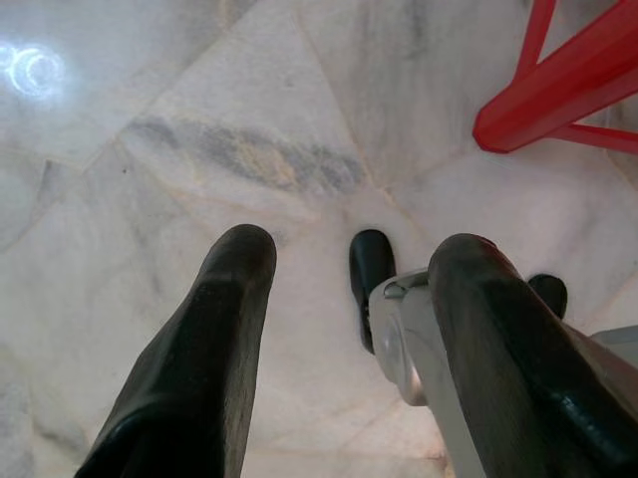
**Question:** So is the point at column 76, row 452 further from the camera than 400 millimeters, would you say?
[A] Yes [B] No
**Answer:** [A] Yes

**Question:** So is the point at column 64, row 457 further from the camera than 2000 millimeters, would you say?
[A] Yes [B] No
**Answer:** [B] No

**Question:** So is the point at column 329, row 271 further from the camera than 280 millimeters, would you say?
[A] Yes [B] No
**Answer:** [A] Yes

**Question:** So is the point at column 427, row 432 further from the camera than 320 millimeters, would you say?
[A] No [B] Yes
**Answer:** [B] Yes

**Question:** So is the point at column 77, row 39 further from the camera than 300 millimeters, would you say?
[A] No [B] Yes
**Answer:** [B] Yes

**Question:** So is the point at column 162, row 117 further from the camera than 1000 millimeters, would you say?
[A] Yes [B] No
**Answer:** [B] No

